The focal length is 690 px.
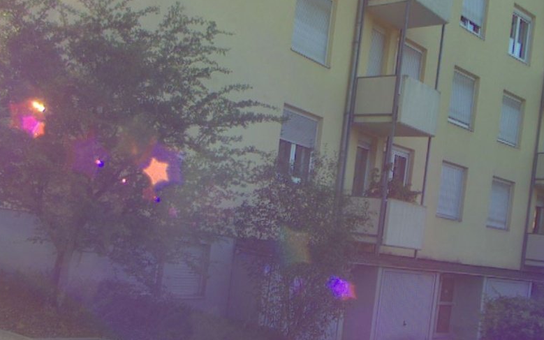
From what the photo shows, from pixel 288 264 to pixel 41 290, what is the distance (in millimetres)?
3771

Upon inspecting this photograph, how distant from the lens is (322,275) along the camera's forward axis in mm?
11305

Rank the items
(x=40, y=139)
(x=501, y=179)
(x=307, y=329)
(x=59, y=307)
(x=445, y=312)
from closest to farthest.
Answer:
(x=40, y=139), (x=59, y=307), (x=307, y=329), (x=445, y=312), (x=501, y=179)

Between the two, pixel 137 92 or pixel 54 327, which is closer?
pixel 54 327

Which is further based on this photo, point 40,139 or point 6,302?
point 6,302

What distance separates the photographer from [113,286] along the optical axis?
384 inches

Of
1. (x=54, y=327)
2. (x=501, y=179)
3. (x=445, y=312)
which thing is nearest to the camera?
(x=54, y=327)

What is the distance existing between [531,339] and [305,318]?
698 cm

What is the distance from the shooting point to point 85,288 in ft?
30.2

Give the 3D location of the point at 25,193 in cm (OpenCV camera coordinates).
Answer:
(-266, 23, 725)

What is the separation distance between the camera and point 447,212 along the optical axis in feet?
71.3

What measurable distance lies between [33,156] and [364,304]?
1202 centimetres

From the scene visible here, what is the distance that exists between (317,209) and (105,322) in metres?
4.32

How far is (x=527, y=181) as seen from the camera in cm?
2503

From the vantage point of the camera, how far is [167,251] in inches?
315

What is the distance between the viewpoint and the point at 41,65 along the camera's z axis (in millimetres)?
7534

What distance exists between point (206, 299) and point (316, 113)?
523cm

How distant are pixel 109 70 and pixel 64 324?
2.90 metres

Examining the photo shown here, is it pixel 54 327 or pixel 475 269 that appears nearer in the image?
pixel 54 327

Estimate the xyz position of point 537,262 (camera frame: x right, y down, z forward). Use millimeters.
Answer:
(9191, 3135, 24660)

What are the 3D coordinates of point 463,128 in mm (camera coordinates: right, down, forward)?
(5813, -1179, 21889)

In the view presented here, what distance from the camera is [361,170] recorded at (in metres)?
21.7

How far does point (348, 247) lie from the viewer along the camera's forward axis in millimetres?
11800
